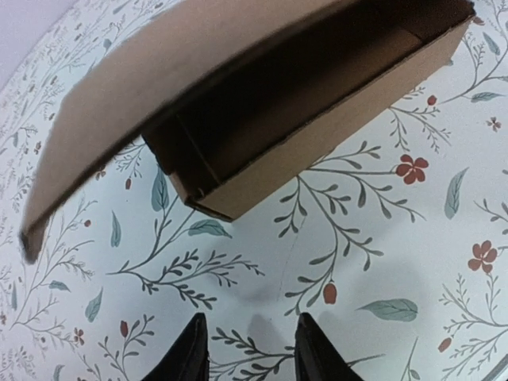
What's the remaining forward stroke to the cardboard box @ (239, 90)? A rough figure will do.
11 cm
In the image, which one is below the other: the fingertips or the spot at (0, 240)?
the fingertips
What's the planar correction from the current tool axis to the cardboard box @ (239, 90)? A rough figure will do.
left by 1 cm, then up by 7 cm
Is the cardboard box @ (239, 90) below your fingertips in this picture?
no
